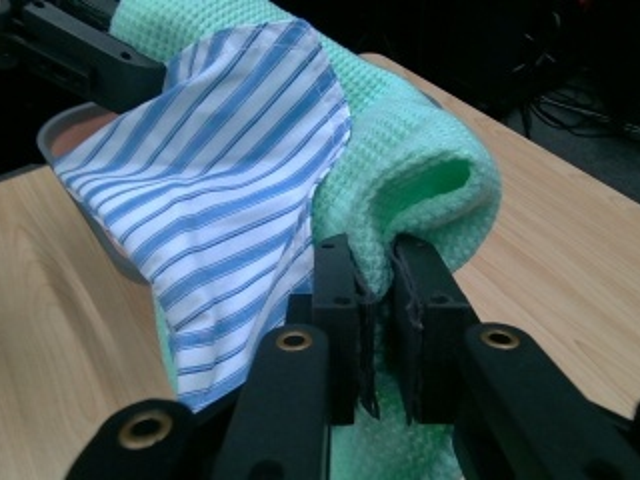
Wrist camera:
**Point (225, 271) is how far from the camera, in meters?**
0.105 m

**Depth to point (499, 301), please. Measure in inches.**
13.1 in

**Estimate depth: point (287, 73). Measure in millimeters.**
125 mm

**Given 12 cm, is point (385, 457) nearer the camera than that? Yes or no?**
yes

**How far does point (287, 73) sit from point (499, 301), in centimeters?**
27.4 cm

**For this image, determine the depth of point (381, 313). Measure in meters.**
0.092 m

